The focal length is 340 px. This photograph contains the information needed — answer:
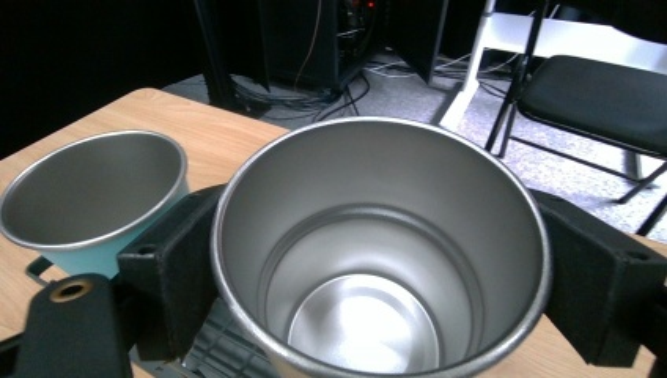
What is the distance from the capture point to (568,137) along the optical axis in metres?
1.460

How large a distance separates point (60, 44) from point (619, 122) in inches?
59.71

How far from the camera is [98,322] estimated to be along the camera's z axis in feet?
0.163

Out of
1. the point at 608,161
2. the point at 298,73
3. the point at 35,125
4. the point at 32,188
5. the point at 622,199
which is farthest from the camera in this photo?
the point at 298,73

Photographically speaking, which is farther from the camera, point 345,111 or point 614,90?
point 345,111

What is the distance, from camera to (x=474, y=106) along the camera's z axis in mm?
1673

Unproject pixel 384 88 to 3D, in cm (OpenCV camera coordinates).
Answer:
(27.6, -53.2, 182.7)

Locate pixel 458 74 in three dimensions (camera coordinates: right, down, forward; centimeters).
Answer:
(69.6, -63.0, 188.9)

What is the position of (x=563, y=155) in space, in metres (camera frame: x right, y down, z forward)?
(0.783, -0.113, 1.151)

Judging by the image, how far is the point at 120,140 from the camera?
0.663 feet

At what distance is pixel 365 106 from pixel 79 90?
1158 mm

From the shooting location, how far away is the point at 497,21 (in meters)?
1.472

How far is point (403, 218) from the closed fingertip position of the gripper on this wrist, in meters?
0.019

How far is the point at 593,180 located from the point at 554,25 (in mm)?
649

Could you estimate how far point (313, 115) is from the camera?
1.637m

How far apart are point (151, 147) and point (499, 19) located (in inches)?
65.37

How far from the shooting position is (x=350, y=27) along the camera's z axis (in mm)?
1791

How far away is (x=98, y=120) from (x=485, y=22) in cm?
151.6

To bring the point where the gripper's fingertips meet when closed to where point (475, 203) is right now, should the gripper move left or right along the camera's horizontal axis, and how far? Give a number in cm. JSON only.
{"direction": "right", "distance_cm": 3.2}

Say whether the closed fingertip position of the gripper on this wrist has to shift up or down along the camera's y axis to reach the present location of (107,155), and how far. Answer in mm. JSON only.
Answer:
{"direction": "up", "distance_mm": 27}

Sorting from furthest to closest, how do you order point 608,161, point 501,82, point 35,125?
point 501,82 > point 608,161 > point 35,125

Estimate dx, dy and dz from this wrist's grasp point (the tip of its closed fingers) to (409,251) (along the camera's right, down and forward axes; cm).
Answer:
(1.9, 1.6, 1.3)

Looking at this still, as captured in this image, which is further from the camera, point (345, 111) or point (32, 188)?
point (345, 111)

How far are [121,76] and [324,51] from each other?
0.822 metres

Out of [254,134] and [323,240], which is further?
[254,134]

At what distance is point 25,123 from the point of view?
0.997m

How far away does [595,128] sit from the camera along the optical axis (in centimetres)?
78.9
